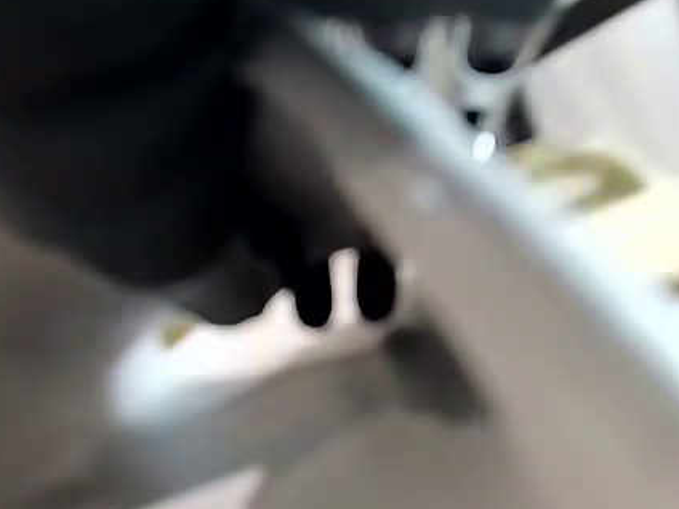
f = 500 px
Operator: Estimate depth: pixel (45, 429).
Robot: 12.8 centimetres
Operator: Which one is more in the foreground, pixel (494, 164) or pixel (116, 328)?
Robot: pixel (494, 164)
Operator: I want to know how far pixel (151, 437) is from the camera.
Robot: 10.0 centimetres
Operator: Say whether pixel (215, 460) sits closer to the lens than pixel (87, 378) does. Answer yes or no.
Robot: yes
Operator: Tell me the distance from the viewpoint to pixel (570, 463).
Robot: 4.3 centimetres
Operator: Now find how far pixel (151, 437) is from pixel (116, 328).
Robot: 4.5 centimetres
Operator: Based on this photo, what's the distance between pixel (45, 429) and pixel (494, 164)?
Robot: 12.8 centimetres
